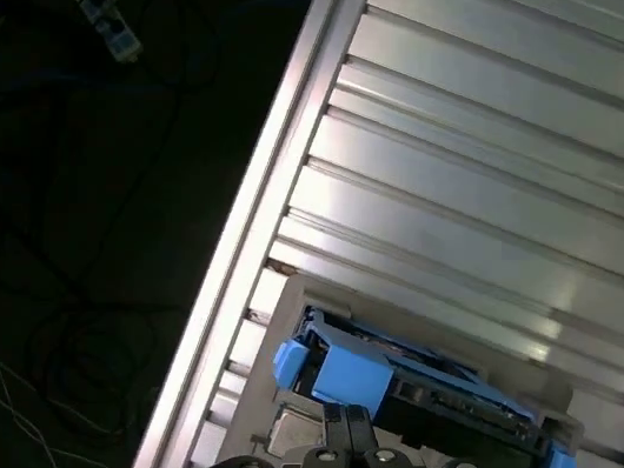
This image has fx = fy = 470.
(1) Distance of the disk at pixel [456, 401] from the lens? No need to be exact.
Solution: ~18 centimetres
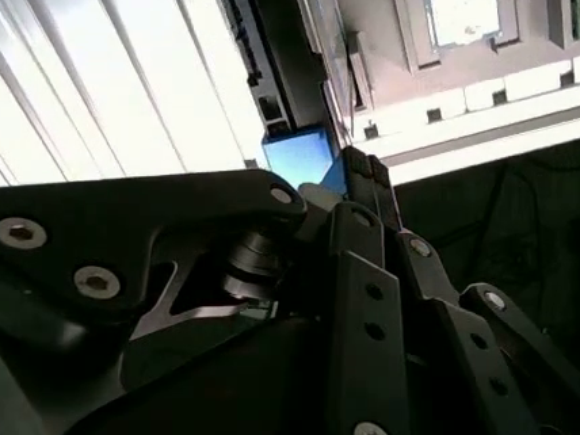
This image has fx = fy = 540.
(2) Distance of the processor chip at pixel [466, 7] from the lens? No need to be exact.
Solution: ~27 centimetres
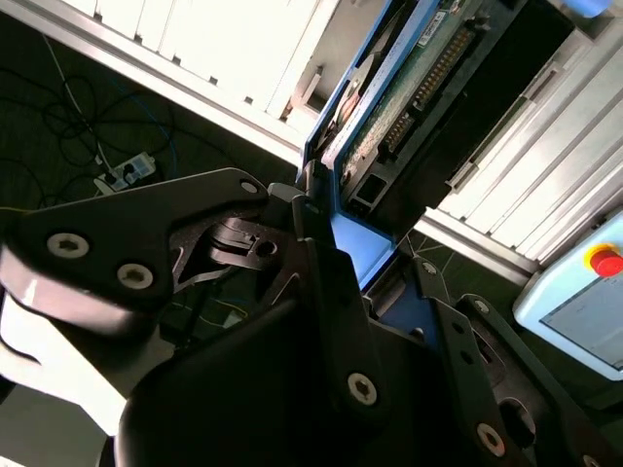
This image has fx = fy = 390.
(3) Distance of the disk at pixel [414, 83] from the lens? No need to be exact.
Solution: ~12 centimetres
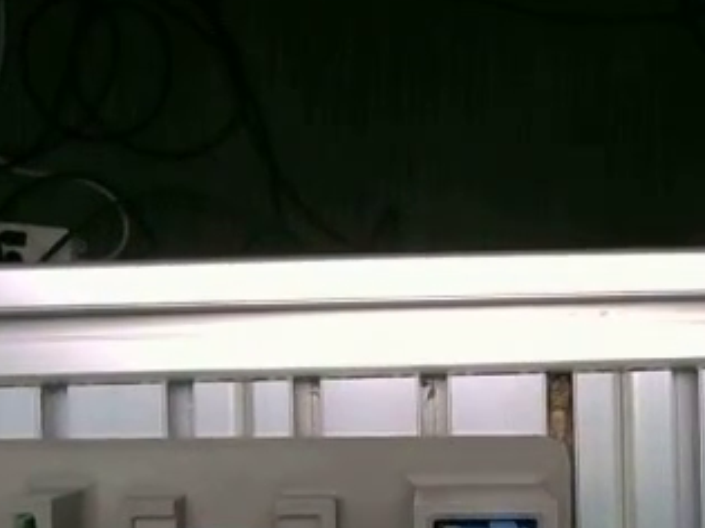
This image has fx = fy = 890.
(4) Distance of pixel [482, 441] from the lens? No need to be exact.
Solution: ~27 centimetres
